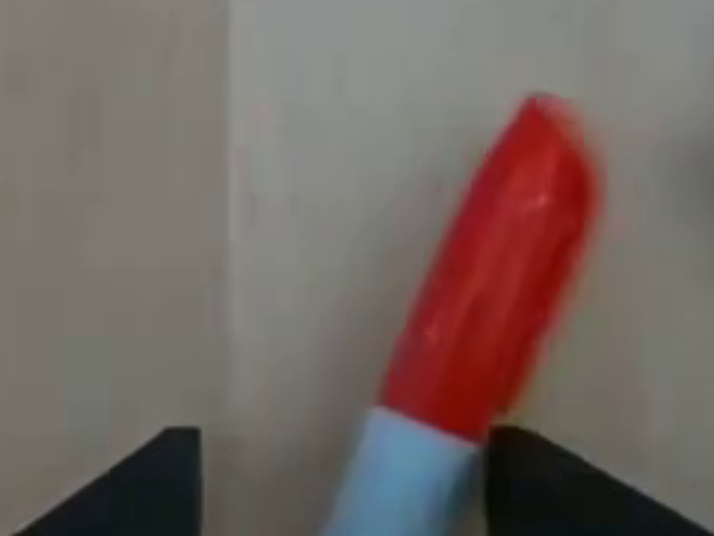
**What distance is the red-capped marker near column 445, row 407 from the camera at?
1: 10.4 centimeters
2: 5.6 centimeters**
1

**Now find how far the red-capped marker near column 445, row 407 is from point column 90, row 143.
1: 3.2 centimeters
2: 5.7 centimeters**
2

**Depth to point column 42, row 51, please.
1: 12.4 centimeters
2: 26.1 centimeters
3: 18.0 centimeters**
1

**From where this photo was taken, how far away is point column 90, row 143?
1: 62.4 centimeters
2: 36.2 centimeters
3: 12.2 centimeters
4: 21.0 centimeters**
3

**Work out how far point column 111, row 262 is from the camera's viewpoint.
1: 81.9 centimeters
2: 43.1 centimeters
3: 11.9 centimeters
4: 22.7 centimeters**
3

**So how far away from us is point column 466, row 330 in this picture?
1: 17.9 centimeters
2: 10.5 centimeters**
2

